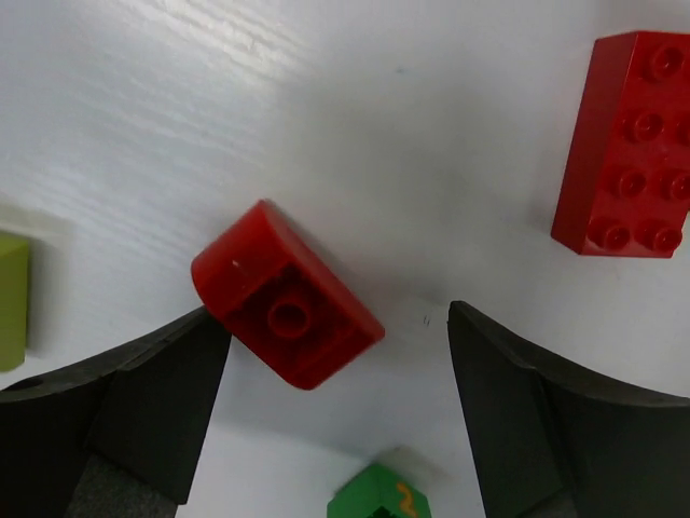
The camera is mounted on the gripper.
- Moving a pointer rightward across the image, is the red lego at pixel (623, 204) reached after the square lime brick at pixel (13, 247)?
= yes
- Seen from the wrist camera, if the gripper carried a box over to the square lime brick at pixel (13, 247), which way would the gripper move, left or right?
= left
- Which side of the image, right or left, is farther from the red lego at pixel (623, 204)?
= left
